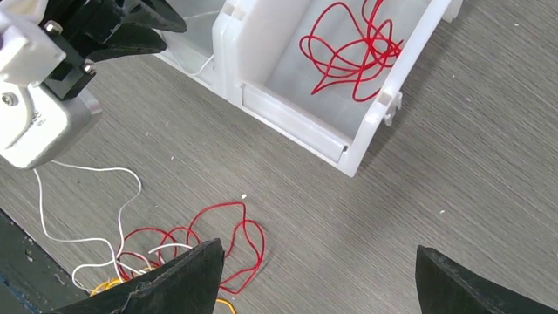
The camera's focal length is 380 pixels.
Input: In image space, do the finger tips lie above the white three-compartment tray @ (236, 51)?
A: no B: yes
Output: A
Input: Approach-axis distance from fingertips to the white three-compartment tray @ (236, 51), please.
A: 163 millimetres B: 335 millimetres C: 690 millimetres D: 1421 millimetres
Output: A
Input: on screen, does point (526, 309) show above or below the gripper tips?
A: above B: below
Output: B
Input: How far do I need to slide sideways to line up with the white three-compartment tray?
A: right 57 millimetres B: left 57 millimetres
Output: B
